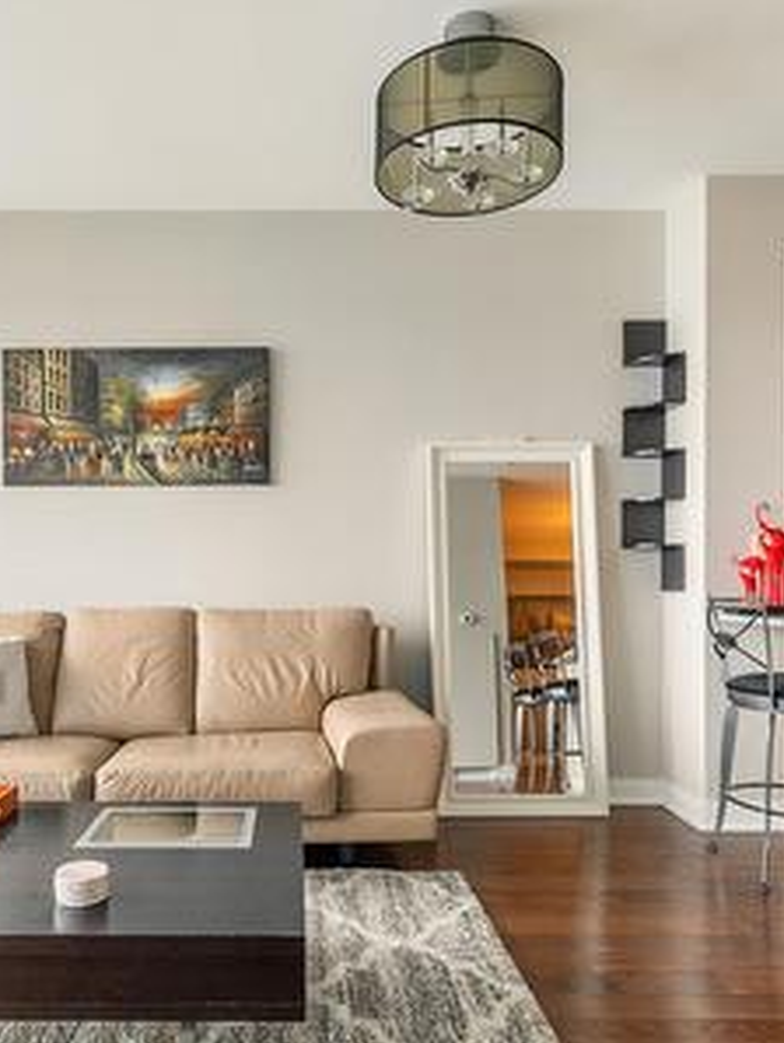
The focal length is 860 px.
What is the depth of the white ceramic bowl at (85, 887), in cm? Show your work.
Edges: (52, 884), (111, 884)
Real size ≈ 11.6 cm
Apparent size = 111 - 52 = 59 px
Distance = focal length × real size / apparent size = 860 × 11.6 / 59 = 169.1 cm
